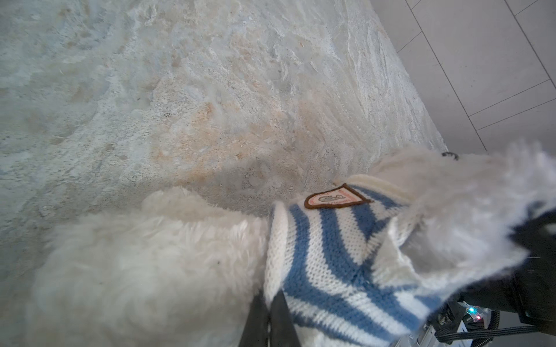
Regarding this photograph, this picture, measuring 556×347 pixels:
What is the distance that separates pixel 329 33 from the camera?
38.4 centimetres

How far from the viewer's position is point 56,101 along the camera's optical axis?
0.542 ft

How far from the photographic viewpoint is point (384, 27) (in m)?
0.554

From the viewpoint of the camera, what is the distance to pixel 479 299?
29.3cm

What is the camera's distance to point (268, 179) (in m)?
0.236

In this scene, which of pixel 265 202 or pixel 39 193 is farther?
pixel 265 202

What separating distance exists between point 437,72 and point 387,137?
0.304 m

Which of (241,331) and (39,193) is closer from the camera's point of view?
(241,331)

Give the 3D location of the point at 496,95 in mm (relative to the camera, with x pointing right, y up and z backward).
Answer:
(521, 192, -444)

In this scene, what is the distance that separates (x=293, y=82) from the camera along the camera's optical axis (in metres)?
0.302

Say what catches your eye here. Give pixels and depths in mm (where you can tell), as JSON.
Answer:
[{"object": "fluffy white plush teddy bear", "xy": [135, 270]}, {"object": "blue-and-white striped knit shirt", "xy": [325, 255], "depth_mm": 93}, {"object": "brown-edged badge", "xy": [333, 199]}, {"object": "marbled stone counter", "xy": [210, 89], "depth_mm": 233}]

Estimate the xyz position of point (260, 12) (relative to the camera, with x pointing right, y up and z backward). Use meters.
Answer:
(-0.012, 0.257, -0.309)

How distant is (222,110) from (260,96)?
0.061 m

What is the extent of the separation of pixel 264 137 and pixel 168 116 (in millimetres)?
110

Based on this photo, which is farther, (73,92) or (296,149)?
(296,149)

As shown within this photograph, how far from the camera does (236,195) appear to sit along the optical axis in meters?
0.213

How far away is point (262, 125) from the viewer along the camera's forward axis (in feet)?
0.830

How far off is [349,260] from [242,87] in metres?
0.235
